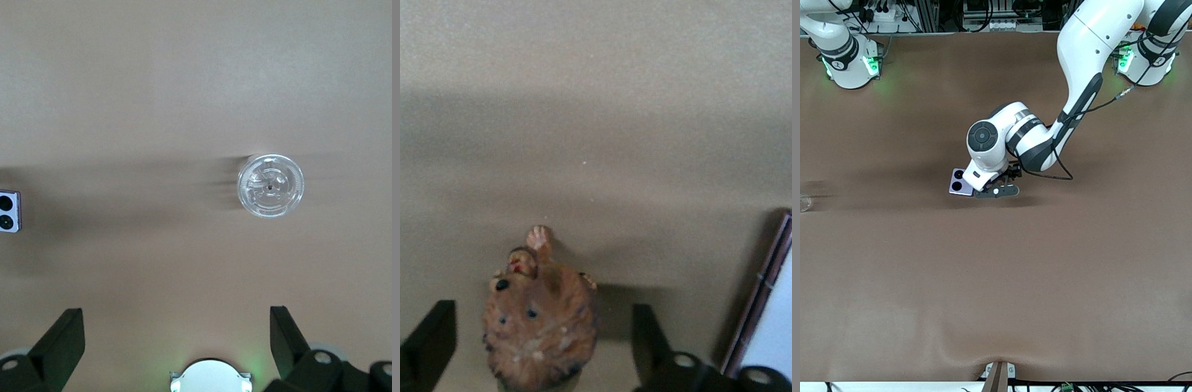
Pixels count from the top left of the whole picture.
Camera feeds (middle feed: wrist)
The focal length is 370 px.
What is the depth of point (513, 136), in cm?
14.5
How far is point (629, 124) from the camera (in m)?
0.14
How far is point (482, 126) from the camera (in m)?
0.14
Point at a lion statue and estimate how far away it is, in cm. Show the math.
Position in the image: (538, 324)
Opposite edges: (483, 320), (597, 320)
Size in the image = 597 - 483 = 114 px
Real size ≈ 3.0 cm
Distance from the camera = focal length * real size / size in the image = 370 * 3.0 / 114 = 9.7 cm
